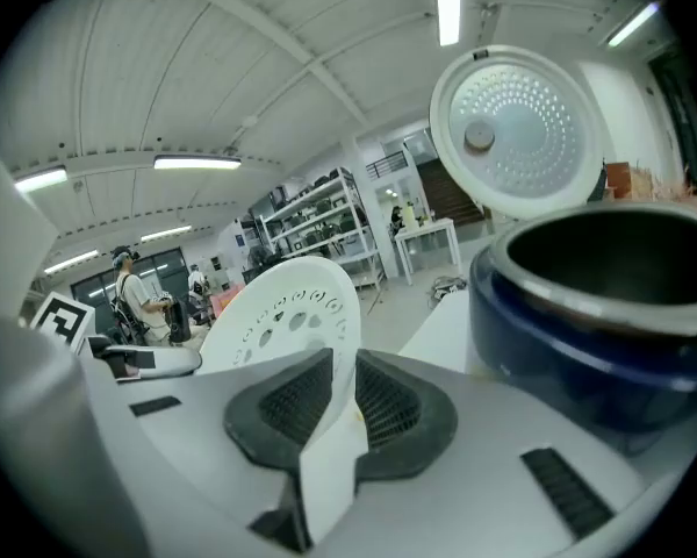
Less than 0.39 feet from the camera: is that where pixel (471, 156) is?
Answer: Nope.
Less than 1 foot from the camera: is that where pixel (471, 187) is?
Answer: Yep.
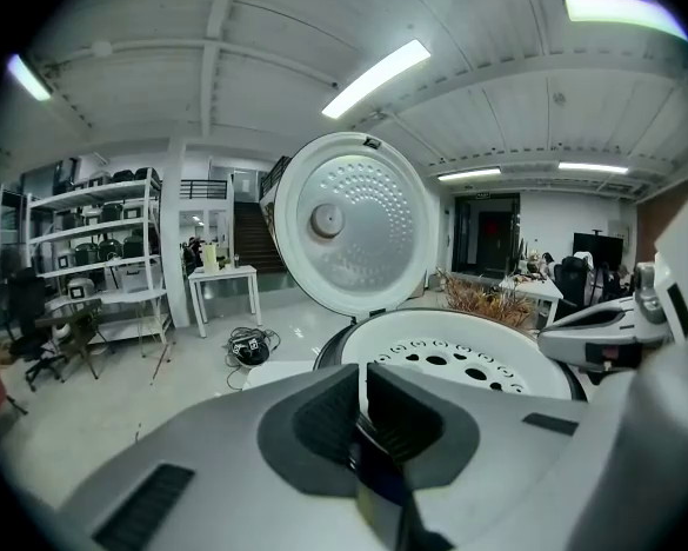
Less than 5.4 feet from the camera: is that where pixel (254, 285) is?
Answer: Nope.
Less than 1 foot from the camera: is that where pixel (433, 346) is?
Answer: Yep.
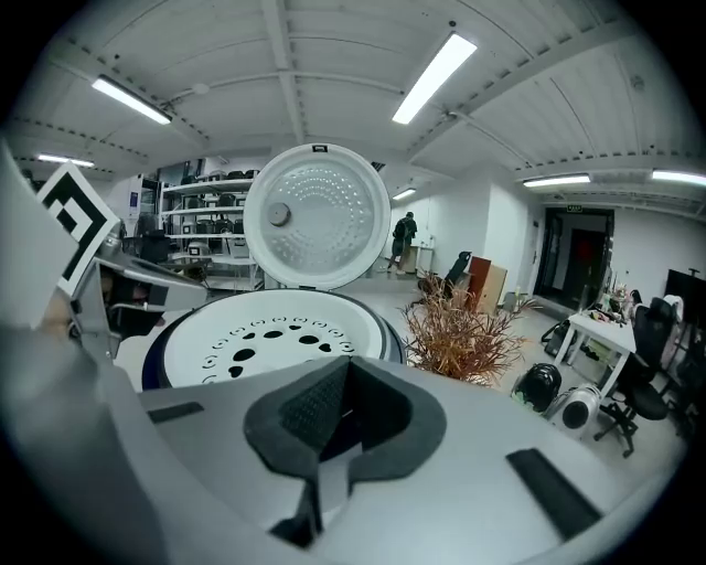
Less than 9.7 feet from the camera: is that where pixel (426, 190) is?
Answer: Nope.
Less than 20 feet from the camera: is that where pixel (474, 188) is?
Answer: Yep.
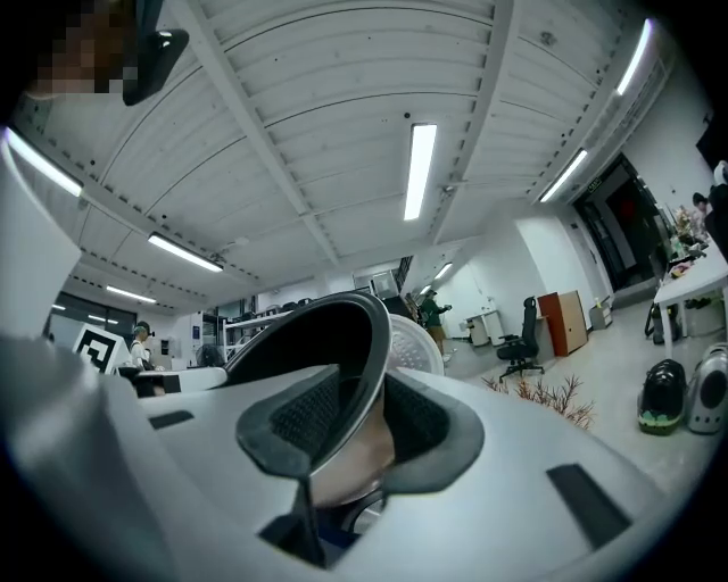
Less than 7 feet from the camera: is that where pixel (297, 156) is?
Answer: Yep.
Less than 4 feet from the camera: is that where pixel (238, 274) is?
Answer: Nope.
